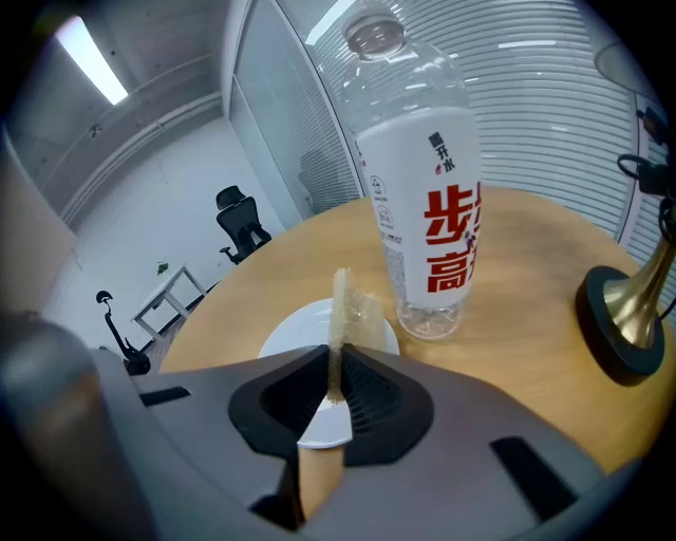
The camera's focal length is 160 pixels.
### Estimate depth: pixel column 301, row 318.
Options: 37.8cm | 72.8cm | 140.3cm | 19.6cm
19.6cm

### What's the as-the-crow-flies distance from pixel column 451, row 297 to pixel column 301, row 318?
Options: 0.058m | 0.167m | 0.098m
0.167m

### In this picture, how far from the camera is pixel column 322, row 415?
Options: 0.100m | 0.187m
0.100m

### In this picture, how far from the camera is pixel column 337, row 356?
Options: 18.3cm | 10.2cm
10.2cm

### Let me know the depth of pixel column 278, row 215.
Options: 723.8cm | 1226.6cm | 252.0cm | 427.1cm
252.0cm

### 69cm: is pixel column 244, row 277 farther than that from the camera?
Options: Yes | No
No

